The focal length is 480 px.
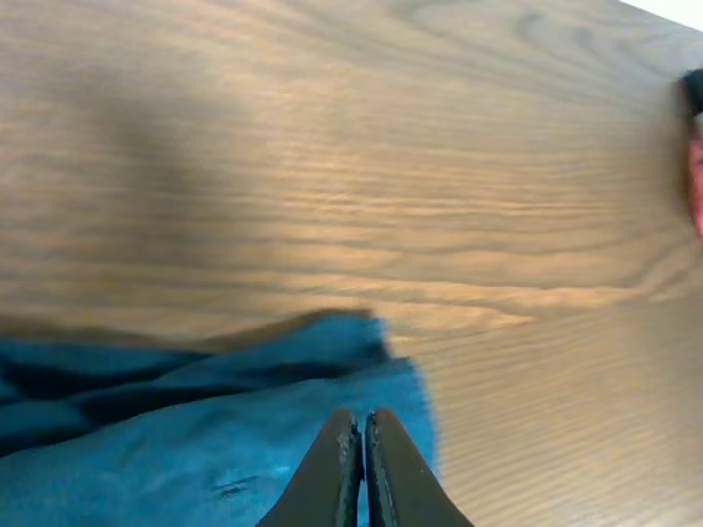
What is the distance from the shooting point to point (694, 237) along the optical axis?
466mm

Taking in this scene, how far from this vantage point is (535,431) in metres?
0.301

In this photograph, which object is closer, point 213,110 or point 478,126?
point 213,110

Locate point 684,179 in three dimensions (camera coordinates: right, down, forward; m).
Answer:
(0.354, -0.090, 0.492)

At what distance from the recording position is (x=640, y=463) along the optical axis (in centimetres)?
33.5

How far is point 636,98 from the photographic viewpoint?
19.63 inches

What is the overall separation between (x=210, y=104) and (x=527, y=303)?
244 millimetres

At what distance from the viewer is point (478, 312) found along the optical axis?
0.310m

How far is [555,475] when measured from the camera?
297 mm

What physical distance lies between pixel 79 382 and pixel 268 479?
0.083 metres

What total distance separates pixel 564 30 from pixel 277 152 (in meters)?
0.366

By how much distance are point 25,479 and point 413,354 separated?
0.622ft

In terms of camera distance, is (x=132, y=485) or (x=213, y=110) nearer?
(x=132, y=485)

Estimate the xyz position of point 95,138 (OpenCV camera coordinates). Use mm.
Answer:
(-125, -61, 234)

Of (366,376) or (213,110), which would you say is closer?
(366,376)

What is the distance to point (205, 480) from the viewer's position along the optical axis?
167 millimetres

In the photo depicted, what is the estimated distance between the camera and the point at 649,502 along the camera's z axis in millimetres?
328
